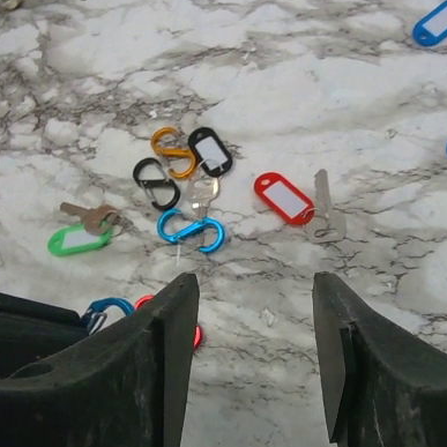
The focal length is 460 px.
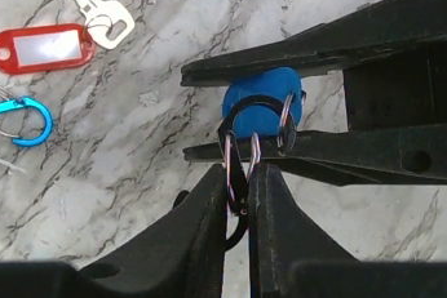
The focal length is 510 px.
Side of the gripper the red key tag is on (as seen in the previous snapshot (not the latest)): right
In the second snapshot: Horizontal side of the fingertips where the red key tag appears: left
